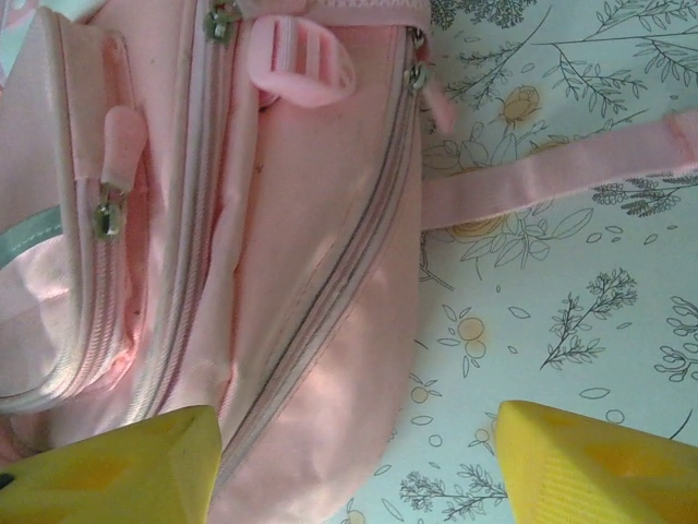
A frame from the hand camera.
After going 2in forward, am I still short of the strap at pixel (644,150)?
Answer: yes
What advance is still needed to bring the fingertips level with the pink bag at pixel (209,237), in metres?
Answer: Something like 0.059m.
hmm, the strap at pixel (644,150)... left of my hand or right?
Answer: Easy: right.
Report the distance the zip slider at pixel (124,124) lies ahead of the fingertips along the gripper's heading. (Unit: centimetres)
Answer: 7.8cm or so.
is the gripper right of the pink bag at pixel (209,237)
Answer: yes
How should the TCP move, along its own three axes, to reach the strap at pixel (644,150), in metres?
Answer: It's 0.131m to the right, 0.037m up and 0.122m forward in the gripper's frame.
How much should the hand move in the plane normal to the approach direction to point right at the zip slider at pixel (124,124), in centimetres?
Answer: Move 7.6cm to the left and 5.3cm up.
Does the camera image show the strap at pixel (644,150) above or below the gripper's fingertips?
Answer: In the camera image, the strap at pixel (644,150) is above the gripper's fingertips.
